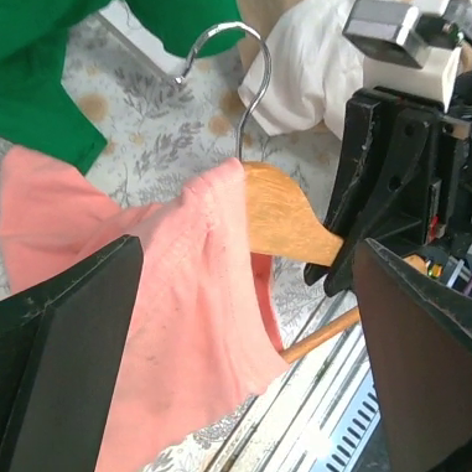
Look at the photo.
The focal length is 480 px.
[request] How much lateral travel brings the tool tip in line with the t-shirt located at column 205, row 347?
[reply] 2 centimetres left, approximately.
[request] how far is the hand from the hook at the finger tips
[reply] That's about 43 centimetres.
